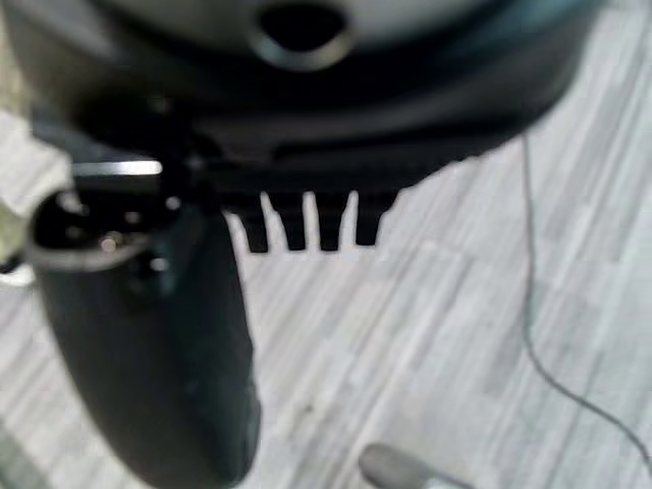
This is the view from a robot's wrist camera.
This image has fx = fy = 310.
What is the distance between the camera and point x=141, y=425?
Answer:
81 millimeters.
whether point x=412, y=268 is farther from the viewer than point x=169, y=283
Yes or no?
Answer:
Yes.
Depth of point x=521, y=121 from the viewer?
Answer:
61 millimeters.
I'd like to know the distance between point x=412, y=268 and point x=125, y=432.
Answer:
617 millimeters.
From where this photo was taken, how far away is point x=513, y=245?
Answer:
646 millimeters.
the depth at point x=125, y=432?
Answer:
81 millimeters.
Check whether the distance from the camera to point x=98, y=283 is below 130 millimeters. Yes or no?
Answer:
Yes.
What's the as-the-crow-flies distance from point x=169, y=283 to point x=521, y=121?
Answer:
80 millimeters.
